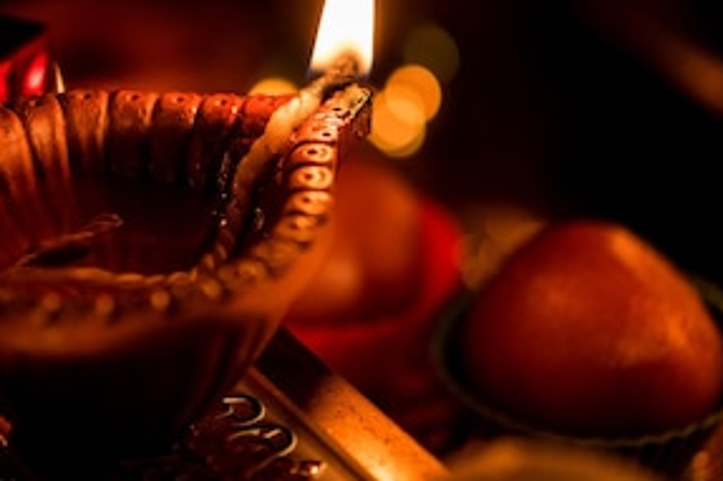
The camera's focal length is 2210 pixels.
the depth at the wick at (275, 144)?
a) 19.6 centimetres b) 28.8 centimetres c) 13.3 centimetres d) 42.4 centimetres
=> b
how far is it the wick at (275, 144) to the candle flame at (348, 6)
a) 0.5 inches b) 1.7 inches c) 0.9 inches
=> b
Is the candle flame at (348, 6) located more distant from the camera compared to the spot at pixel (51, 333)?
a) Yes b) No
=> a
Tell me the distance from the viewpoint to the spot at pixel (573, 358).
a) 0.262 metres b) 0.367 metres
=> b
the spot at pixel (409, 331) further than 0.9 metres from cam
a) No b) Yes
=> a
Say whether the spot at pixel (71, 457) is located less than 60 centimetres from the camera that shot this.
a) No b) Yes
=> b
